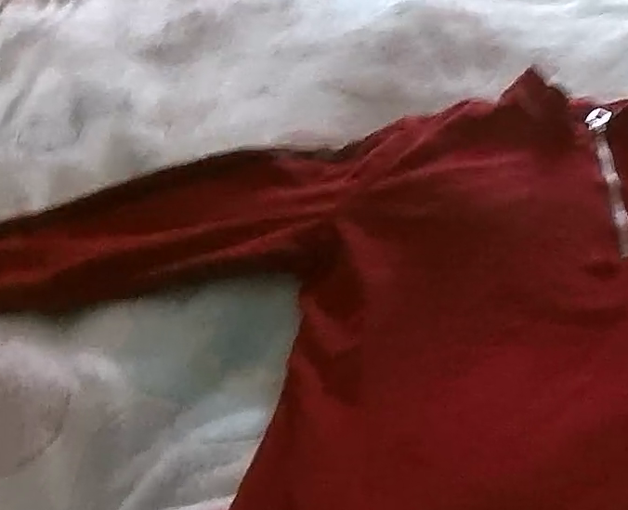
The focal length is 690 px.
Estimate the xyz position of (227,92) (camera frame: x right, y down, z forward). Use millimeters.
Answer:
(-91, -163, 680)

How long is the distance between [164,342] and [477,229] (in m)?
0.22

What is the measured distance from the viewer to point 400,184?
48.7 centimetres

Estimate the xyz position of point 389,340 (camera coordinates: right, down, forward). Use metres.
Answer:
(0.041, 0.047, 0.376)

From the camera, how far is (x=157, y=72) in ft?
2.40

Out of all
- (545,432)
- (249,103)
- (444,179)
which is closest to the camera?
(545,432)

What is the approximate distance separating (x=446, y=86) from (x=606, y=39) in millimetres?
278

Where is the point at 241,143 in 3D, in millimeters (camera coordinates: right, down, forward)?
(-66, -98, 601)

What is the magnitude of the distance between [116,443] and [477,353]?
0.21 meters

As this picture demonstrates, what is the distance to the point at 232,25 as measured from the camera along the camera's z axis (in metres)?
0.82

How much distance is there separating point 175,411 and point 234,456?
0.05 metres

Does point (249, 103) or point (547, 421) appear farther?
point (249, 103)

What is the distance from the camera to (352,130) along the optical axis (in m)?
0.61

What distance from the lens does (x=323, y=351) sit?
0.37 m

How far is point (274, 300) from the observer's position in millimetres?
447

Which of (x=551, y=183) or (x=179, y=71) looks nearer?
(x=551, y=183)

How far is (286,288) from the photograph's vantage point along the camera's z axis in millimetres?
451

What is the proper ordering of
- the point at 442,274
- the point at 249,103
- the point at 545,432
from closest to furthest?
the point at 545,432, the point at 442,274, the point at 249,103

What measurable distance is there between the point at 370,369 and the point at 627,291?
0.18 m

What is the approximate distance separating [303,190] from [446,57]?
307mm

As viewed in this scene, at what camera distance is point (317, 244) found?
456mm

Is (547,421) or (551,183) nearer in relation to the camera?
(547,421)

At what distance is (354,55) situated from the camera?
2.399 ft
